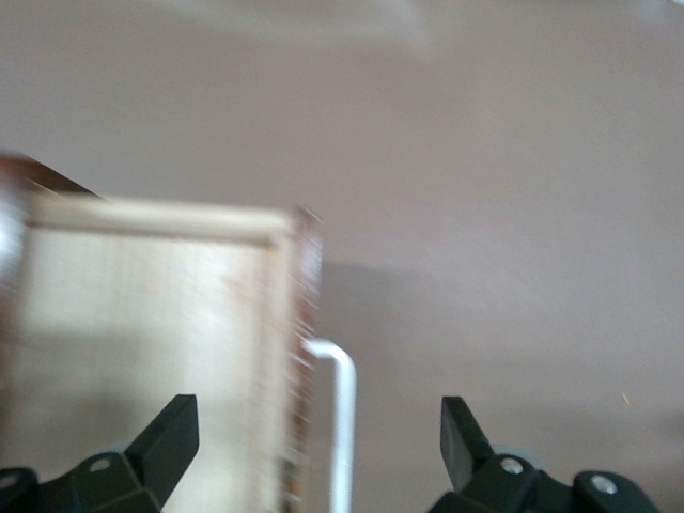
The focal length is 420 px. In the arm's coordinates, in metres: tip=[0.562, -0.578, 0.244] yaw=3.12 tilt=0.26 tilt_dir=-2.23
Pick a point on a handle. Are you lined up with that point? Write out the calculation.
Handle: at (340, 418)
Going straight down, the gripper lands at: (308, 386)
Offset right in the picture ≈ 0.042 m
Offset up in the picture ≈ -0.063 m
Picture right, in the arm's axes = (cos(yaw), sin(yaw)) = (cos(3.12), sin(3.12)) = (-1.000, 0.022)
Picture up, in the arm's axes = (-sin(yaw), cos(yaw)) = (-0.022, -1.000)
Move = offset right × picture right + offset up × picture up = 0.042 × (-1.000, 0.022) + (-0.063) × (-0.022, -1.000) = (-0.041, 0.064) m
Goal = tip + move = (0.562, -0.578) + (-0.041, 0.064) = (0.521, -0.514) m
Length of the move = √((-0.041)² + 0.064²) = 0.076 m
Lined up (within 0.02 m)? 0.076 ≥ 0.02, so no
